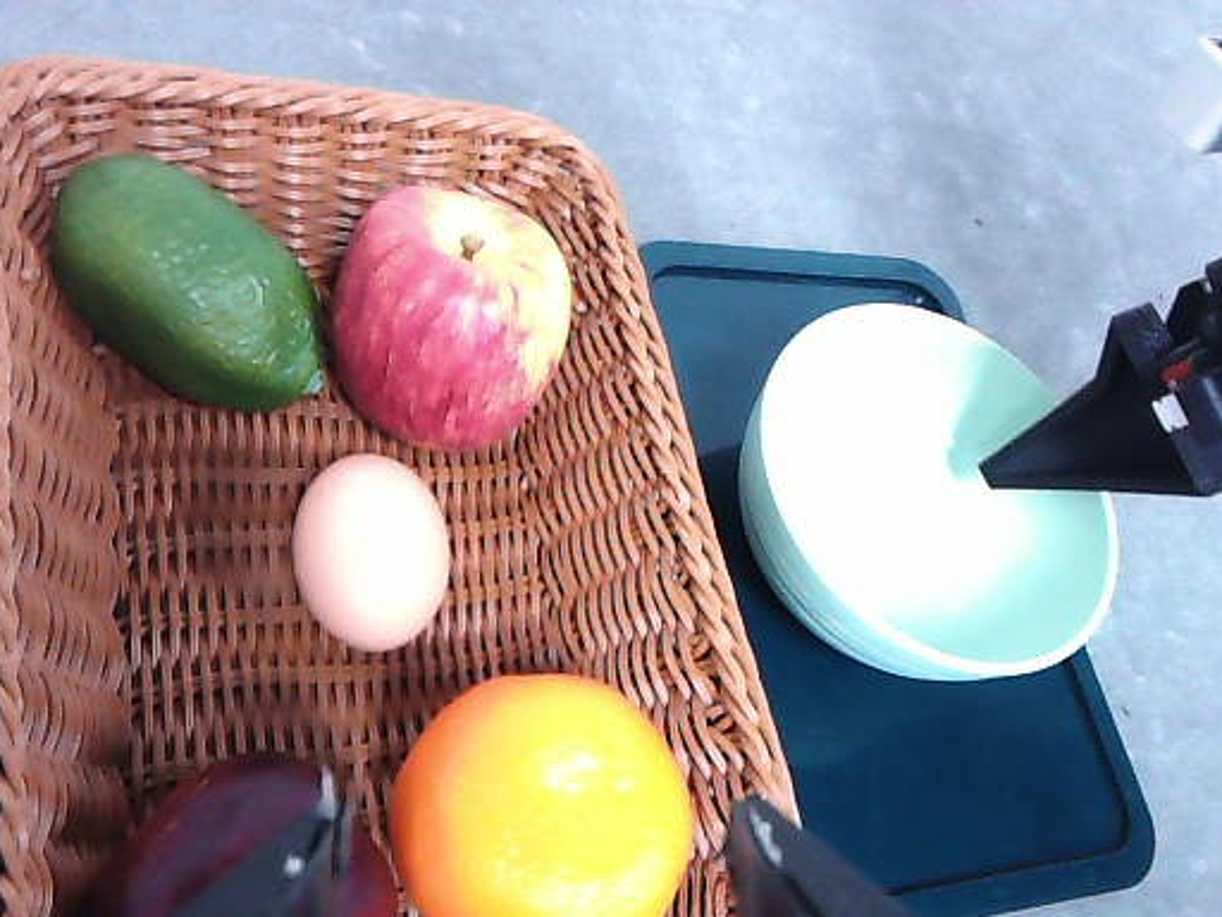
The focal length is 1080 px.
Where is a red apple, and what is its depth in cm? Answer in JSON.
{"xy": [454, 292], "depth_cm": 29.9}
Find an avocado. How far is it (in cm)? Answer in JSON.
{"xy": [177, 280], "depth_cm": 29.5}
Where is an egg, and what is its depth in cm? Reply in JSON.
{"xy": [368, 531], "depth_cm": 29.7}
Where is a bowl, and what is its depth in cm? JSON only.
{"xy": [932, 574], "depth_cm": 41.0}
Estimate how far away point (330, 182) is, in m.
0.350
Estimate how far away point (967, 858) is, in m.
0.377
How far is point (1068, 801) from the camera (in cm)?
40.1
